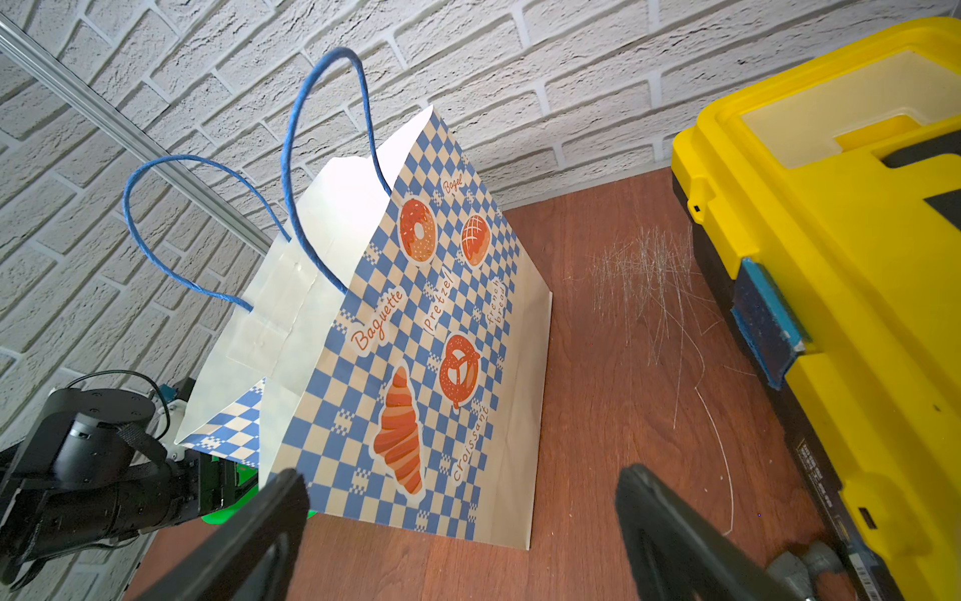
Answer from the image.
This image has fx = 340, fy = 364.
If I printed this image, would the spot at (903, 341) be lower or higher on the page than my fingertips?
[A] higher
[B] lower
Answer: [A]
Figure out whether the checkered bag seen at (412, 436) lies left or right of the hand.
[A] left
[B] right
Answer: [A]
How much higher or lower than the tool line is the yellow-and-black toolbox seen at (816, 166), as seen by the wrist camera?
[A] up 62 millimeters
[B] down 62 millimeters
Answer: [A]
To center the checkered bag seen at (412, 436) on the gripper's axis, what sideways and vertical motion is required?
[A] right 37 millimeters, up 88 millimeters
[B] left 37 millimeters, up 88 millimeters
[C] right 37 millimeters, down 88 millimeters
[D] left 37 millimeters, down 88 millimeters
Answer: [D]
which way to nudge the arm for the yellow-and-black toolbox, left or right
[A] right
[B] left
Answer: [A]
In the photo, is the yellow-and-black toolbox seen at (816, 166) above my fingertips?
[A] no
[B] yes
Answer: [B]
